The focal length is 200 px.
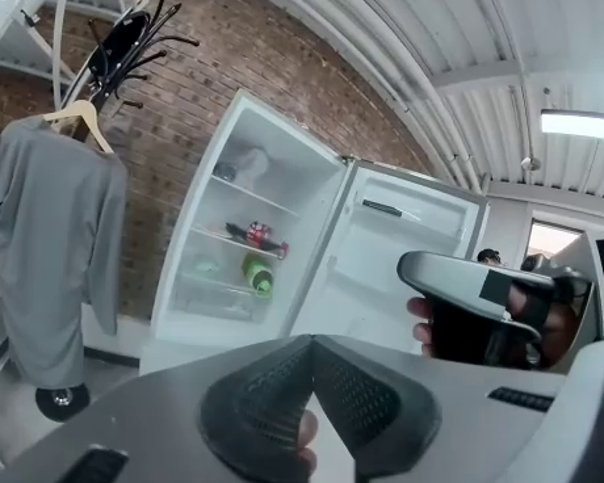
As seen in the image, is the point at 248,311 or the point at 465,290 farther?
the point at 248,311

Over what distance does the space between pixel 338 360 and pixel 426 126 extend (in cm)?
219.0

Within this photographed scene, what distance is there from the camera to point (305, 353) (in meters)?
0.096

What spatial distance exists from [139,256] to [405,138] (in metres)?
2.292

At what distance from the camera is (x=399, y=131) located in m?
1.606

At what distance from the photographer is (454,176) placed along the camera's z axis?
6.933 ft

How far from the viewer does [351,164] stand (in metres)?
0.689

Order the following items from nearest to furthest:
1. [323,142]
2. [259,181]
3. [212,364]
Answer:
[212,364]
[259,181]
[323,142]

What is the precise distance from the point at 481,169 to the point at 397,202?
111.49 inches

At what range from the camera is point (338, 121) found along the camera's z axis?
4.182ft

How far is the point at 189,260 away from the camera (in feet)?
2.833

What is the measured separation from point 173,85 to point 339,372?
51.25 inches

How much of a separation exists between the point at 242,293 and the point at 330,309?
0.372m

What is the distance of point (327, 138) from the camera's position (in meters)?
1.272

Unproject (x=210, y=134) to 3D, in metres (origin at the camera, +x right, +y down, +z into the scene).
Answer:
(-0.494, -0.569, 0.940)

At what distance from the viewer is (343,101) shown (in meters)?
1.253

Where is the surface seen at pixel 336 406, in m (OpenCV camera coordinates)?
(0.016, 0.083, 0.082)

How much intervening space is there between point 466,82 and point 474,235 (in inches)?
59.73

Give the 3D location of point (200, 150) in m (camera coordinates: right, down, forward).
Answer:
(-0.543, -0.480, 0.939)

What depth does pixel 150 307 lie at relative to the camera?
96.1cm

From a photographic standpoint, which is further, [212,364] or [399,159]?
[399,159]

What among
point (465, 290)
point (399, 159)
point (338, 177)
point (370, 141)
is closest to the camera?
point (465, 290)

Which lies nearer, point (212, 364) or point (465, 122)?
point (212, 364)
